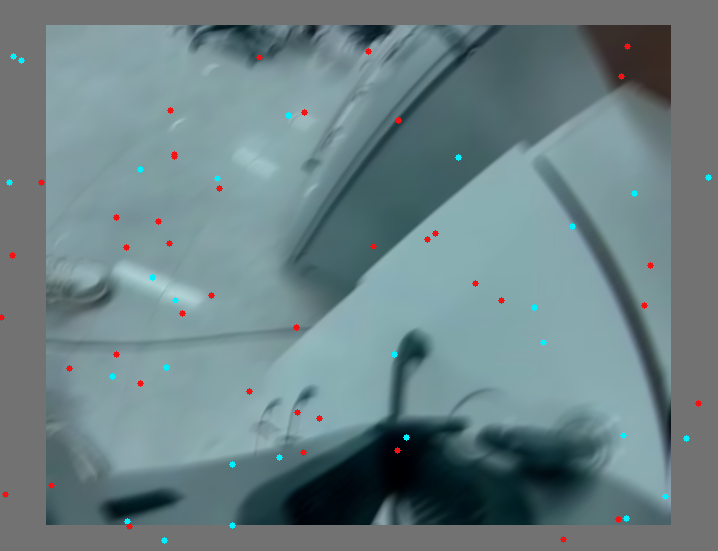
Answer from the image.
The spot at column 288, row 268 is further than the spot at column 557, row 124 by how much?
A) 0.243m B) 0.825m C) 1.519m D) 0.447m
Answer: D) 0.447m
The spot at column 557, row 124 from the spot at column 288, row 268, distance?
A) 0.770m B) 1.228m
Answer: A) 0.770m
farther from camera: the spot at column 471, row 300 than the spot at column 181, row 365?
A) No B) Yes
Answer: A) No
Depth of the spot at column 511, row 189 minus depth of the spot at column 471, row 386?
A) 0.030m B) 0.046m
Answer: A) 0.030m
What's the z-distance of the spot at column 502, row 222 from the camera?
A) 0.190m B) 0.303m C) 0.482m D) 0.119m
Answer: D) 0.119m
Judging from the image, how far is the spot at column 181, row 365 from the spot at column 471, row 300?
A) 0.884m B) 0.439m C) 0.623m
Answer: C) 0.623m
